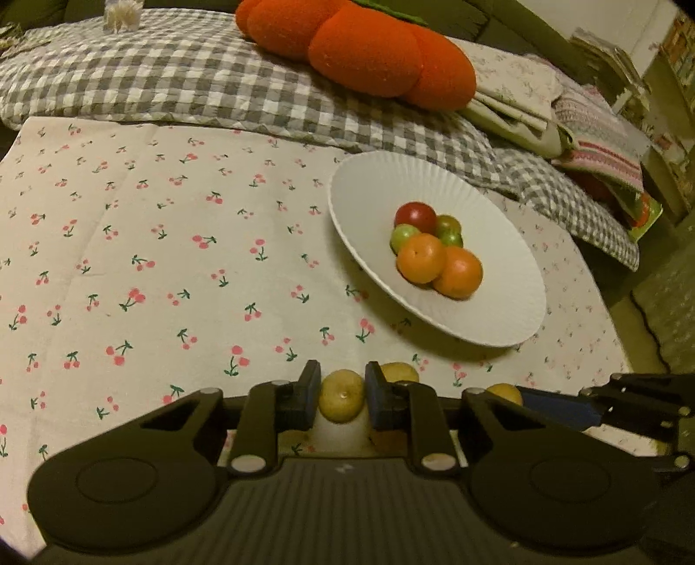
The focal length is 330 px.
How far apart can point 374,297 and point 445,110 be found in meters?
0.298

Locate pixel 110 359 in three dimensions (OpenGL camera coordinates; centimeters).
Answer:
(-13.0, -3.7, -14.4)

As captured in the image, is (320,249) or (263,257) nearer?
(263,257)

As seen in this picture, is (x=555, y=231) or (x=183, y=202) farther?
(x=555, y=231)

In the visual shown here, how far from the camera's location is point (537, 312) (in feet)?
0.776

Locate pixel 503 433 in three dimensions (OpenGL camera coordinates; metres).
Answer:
(0.039, -0.035, -0.067)

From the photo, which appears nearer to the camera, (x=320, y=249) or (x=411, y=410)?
(x=411, y=410)

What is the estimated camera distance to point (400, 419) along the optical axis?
10.0cm

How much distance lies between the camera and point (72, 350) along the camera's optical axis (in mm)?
135

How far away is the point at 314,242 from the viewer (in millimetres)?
245

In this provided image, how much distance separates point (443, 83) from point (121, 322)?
0.404 metres

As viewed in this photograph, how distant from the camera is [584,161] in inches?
19.64

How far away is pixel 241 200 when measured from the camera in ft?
0.795

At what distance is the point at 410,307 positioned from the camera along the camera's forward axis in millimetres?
182

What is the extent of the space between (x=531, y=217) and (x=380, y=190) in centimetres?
27.0

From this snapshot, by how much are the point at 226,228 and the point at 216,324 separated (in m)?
0.079

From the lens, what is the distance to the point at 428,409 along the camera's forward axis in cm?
8.8

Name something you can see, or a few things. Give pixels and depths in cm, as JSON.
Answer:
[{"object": "big orange pumpkin cushion", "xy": [361, 48], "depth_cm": 26.9}, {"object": "small yellow fruit", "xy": [342, 394], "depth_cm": 16.3}, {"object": "grey checked blanket", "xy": [174, 74], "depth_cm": 25.5}, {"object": "white ribbed plate", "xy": [500, 313], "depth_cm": 24.1}]
